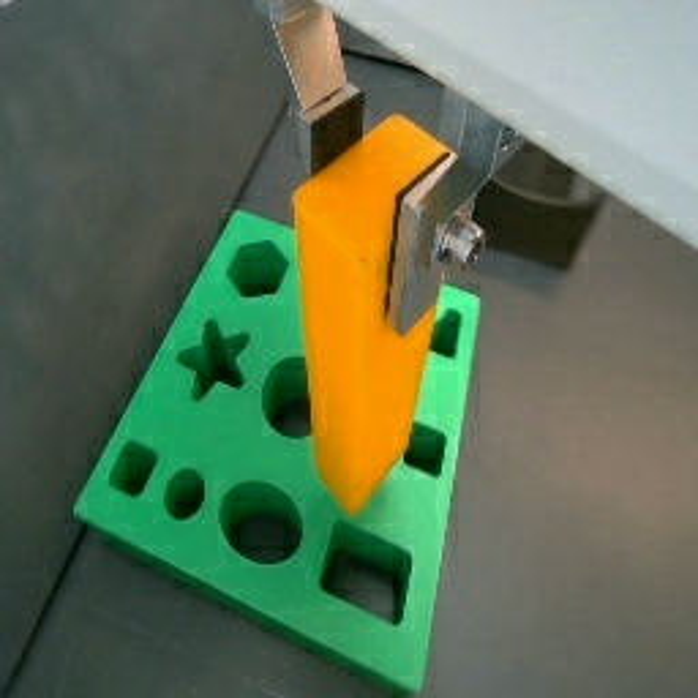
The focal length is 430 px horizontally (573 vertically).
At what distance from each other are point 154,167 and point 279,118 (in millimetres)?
201

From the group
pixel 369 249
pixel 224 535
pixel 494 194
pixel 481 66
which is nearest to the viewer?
pixel 481 66

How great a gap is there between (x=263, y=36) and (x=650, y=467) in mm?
559

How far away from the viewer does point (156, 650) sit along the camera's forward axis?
0.286m

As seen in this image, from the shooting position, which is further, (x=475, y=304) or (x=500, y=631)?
(x=475, y=304)

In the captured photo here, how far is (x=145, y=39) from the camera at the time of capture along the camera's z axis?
1.336 ft

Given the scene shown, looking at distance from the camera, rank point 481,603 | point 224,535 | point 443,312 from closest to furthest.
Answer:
1. point 224,535
2. point 481,603
3. point 443,312

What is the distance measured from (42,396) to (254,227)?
0.196 metres

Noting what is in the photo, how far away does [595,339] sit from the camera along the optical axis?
16.22 inches

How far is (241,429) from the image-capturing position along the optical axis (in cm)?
30.4

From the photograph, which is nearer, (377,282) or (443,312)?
(377,282)

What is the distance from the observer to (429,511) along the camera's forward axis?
0.931 ft

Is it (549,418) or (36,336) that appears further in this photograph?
(549,418)

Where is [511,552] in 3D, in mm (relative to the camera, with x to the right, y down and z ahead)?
(130, 114, 323)

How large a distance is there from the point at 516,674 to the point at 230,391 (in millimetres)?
249

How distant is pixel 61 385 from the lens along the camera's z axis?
0.317m

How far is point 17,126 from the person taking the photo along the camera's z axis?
311 mm

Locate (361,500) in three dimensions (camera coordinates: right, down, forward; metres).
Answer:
(0.011, 0.060, 0.232)

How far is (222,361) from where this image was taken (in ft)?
1.206

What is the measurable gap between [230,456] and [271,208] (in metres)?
0.251

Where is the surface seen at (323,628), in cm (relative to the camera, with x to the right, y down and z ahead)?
(-1.0, 12.2, 25.1)

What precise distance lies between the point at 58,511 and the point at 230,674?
0.152 metres

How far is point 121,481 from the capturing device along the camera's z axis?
0.979 ft
